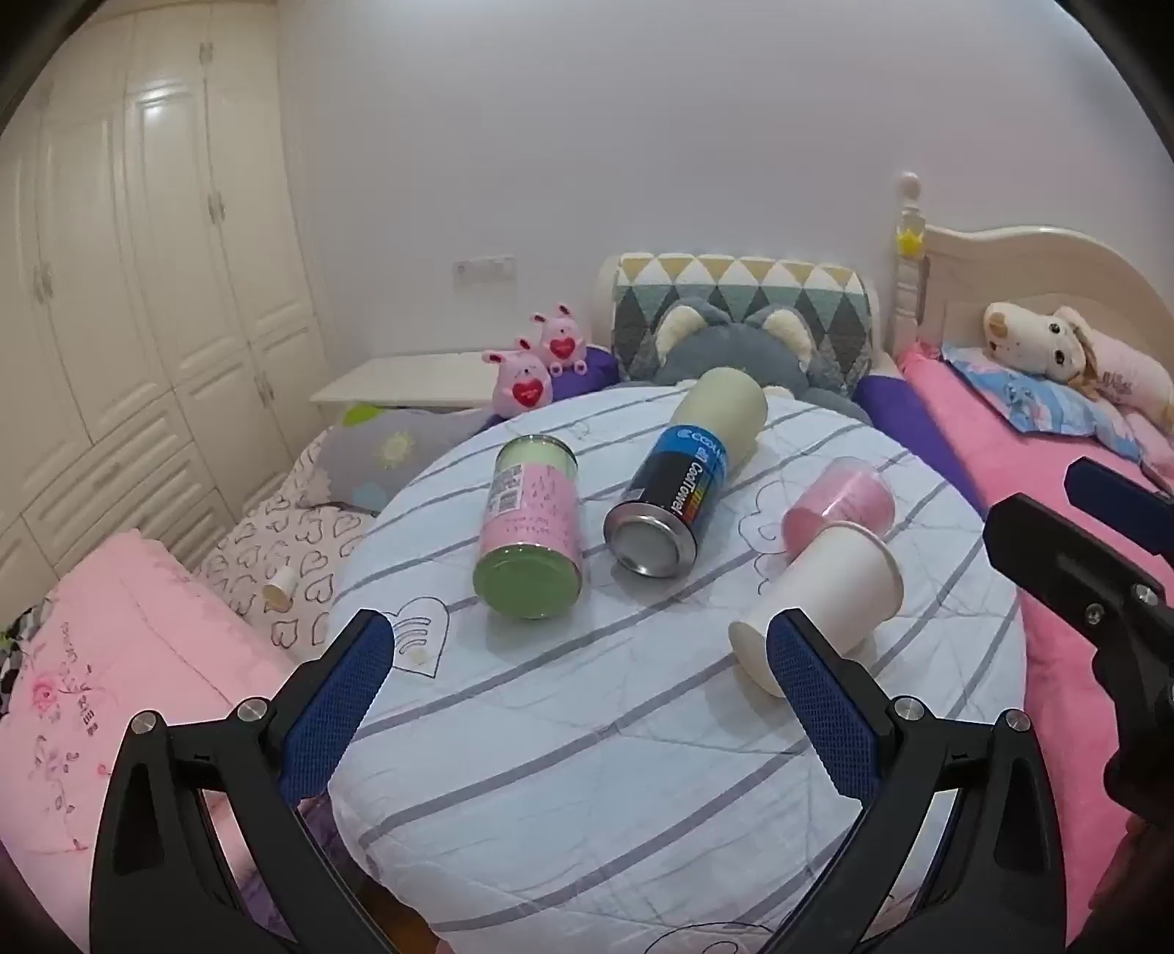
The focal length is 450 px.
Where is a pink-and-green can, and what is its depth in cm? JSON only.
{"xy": [533, 536], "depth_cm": 25.7}
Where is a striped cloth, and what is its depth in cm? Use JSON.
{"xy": [588, 734], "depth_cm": 21.3}
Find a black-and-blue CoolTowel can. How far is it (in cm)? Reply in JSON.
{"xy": [679, 485], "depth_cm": 29.3}
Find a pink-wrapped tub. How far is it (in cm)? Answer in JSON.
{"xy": [844, 500], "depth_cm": 26.4}
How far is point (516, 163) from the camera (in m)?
1.126
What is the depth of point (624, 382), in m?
1.036
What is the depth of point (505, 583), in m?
0.262
